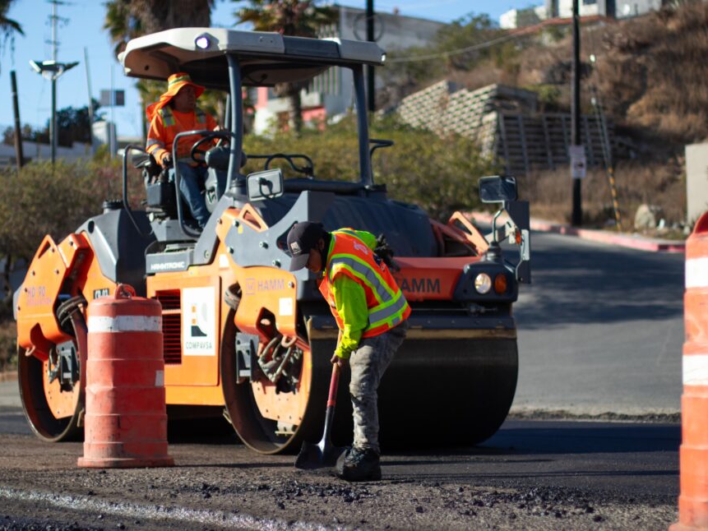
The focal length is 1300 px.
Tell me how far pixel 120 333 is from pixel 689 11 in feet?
158

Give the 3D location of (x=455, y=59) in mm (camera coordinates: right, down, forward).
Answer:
(4855, -9889, 62252)

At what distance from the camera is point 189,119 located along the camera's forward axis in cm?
1095

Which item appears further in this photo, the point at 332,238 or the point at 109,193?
the point at 109,193

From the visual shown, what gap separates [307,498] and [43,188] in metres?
18.9

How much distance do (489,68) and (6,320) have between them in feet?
113

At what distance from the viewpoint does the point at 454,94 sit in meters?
47.2

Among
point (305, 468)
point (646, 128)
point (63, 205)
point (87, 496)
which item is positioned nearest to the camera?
point (87, 496)

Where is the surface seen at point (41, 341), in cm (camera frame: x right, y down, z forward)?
(-289, 70, 1195)

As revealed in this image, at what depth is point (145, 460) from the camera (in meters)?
8.42

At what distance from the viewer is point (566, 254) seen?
92.8 feet

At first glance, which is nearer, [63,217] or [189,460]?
[189,460]

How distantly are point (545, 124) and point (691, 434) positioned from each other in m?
40.1

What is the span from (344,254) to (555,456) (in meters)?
2.44

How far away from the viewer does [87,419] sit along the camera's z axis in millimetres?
8549

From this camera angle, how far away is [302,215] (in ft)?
28.1

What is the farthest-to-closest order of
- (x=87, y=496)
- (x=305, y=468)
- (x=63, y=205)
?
1. (x=63, y=205)
2. (x=305, y=468)
3. (x=87, y=496)

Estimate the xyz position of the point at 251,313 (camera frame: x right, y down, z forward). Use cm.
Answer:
(-73, 34, 919)

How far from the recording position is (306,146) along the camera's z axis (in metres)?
27.2

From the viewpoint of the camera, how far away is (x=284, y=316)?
877 cm

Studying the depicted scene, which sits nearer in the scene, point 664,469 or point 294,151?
point 664,469

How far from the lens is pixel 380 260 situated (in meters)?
7.99

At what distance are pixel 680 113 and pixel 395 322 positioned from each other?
43281 mm
